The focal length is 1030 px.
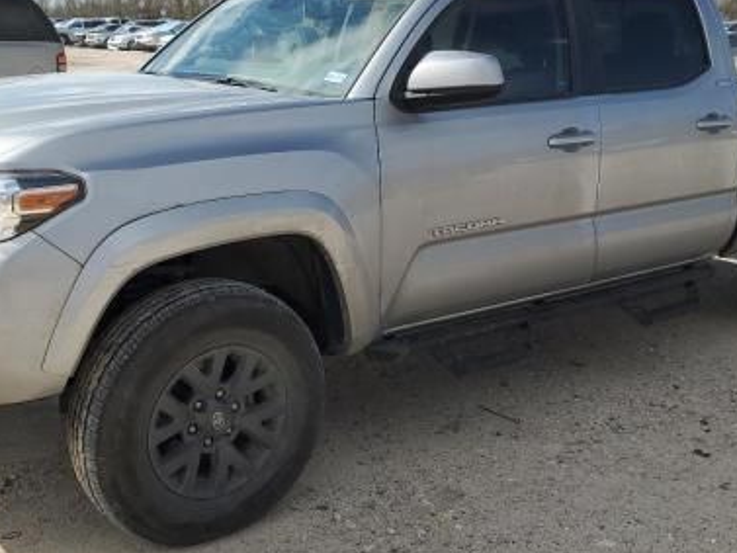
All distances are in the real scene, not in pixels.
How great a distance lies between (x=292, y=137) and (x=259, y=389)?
0.82 m

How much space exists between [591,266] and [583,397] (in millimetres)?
651

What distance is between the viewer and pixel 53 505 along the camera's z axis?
3569 millimetres

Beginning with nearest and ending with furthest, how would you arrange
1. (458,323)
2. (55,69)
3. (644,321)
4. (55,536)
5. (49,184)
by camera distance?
(49,184), (55,536), (458,323), (644,321), (55,69)

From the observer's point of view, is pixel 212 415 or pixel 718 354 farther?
pixel 718 354

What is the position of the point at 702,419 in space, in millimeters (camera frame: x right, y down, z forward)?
(1411, 601, 4401)

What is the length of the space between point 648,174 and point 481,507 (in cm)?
168

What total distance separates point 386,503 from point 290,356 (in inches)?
26.3

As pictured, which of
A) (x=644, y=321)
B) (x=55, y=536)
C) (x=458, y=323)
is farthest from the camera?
(x=644, y=321)

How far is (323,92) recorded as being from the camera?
11.9 ft

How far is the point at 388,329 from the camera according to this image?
3775mm

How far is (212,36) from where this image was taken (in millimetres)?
4503

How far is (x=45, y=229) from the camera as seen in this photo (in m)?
2.84

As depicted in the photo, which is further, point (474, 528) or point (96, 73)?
point (96, 73)

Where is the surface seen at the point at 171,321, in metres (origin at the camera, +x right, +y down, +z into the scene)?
(-0.59, 0.13, 3.06)

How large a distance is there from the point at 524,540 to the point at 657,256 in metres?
1.75

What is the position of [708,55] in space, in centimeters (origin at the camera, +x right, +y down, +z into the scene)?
(159, -103, 480)

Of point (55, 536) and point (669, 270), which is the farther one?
point (669, 270)

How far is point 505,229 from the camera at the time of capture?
3.94 meters

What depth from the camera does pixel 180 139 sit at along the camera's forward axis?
311cm

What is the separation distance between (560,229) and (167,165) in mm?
1751

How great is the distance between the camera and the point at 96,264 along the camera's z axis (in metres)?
2.91

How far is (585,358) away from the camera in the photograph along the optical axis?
5115mm
